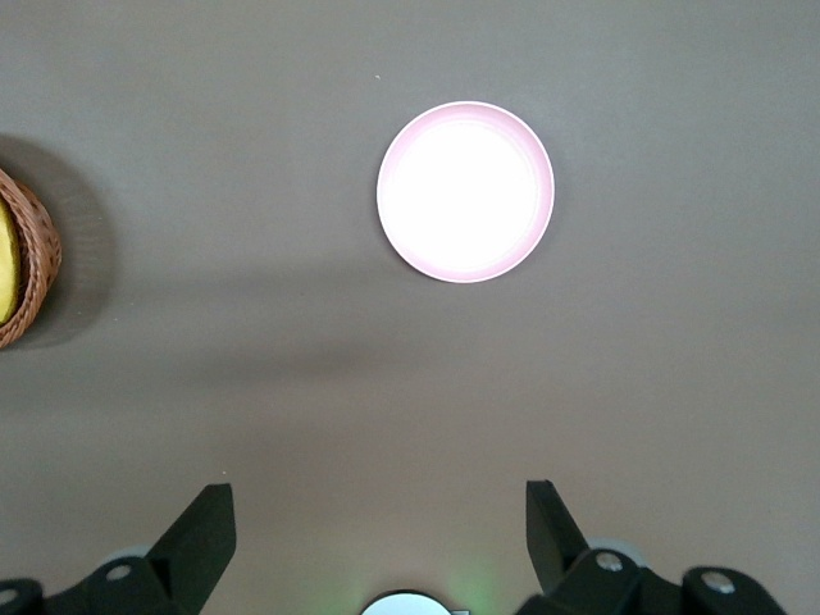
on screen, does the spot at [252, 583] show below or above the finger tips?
below
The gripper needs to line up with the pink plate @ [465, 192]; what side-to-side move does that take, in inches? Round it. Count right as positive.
+3
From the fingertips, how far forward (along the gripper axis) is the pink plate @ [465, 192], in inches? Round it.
17
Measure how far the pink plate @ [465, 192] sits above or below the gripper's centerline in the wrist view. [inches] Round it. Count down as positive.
-6
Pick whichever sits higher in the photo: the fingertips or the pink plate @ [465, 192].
the pink plate @ [465, 192]
